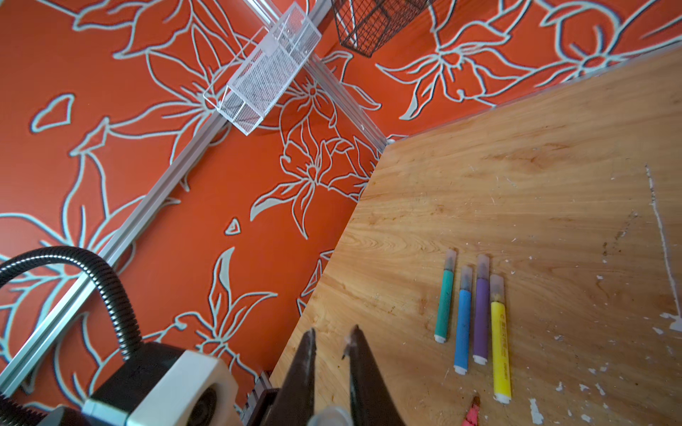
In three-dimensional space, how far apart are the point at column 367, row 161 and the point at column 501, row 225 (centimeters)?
50.3
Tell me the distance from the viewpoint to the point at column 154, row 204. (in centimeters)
48.7
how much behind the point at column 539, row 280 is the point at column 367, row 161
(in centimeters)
52.4
